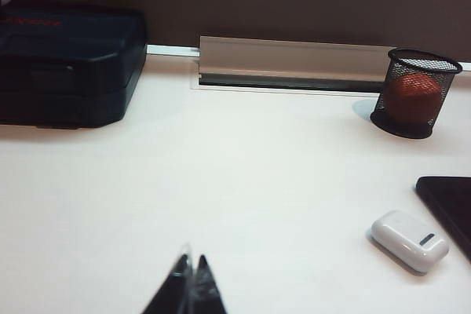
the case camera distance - 11.4in
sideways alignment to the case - 6.1in right
